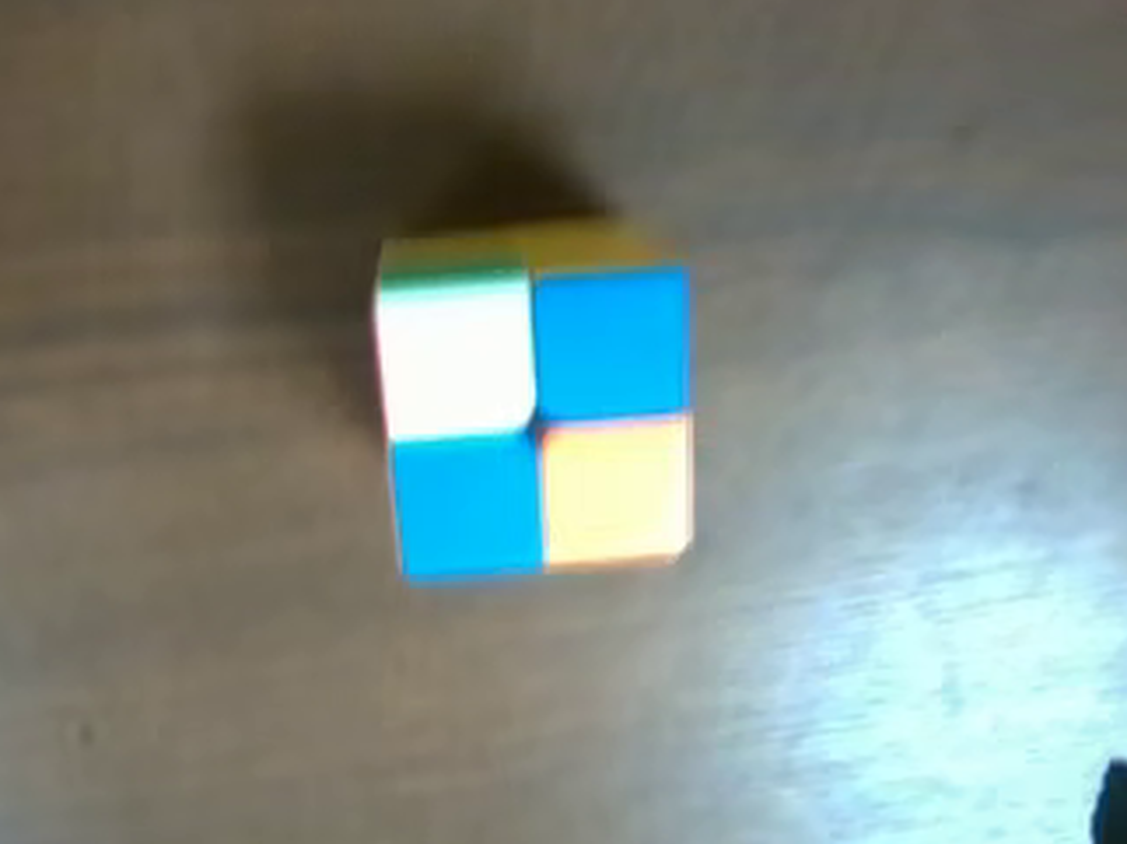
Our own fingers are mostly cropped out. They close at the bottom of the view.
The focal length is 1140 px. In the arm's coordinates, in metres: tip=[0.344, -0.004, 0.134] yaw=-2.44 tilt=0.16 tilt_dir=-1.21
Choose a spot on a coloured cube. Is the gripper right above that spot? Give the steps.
Coloured cube: at (530, 313)
Spot straight below the gripper: (455, 467)
Error right in the picture ≈ 0.011 m
Error up in the picture ≈ 0.026 m
Picture right, in the arm's axes = (cos(yaw), sin(yaw)) = (cos(-2.44), sin(-2.44)) = (-0.764, -0.645)
Picture up, in the arm's axes = (-sin(yaw), cos(yaw)) = (0.645, -0.764)
Move = error right × picture right + error up × picture up = 0.011 × (-0.764, -0.645) + 0.026 × (0.645, -0.764) = (0.008, -0.027) m
Target = tip + move = (0.344, -0.004) + (0.008, -0.027) = (0.352, -0.031) m
Distance to move = √(0.008² + (-0.027)²) = 0.028 m
Lined up (within 0.02 m)? 0.028 ≥ 0.02, so no
